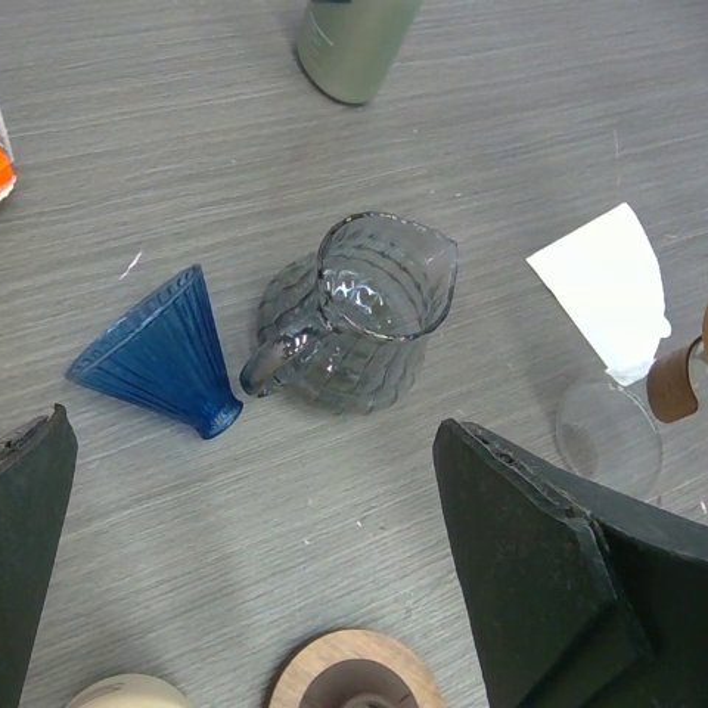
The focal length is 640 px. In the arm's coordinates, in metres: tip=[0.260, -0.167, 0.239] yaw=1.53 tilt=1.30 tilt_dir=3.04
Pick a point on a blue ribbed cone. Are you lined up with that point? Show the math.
Blue ribbed cone: at (162, 354)
Spot straight below the gripper: (178, 555)
Offset right in the picture ≈ -0.018 m
Offset up in the picture ≈ 0.094 m
Picture right, in the arm's axes = (cos(yaw), sin(yaw)) = (cos(1.53), sin(1.53)) = (0.041, 0.999)
Picture up, in the arm's axes = (-sin(yaw), cos(yaw)) = (-0.999, 0.041)
Move = offset right × picture right + offset up × picture up = -0.018 × (0.041, 0.999) + 0.094 × (-0.999, 0.041) = (-0.095, -0.014) m
New position = tip + move = (0.260, -0.167) + (-0.095, -0.014) = (0.165, -0.181) m
Distance to move = √((-0.095)² + (-0.014)²) = 0.096 m
Lined up (within 0.02 m)? 0.096 ≥ 0.02, so no
